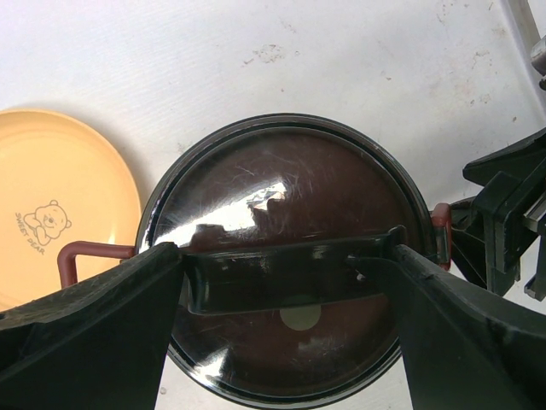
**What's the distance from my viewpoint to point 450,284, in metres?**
The depth is 0.094 metres.

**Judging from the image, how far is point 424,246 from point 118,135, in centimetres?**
The distance is about 30.2 centimetres.

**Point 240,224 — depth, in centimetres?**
It's 17.0 centimetres away.

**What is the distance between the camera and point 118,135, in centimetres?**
It's roughly 36.2 centimetres from the lens.

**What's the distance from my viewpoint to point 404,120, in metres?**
I'd estimate 0.354 metres.

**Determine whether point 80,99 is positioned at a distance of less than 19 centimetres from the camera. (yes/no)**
no

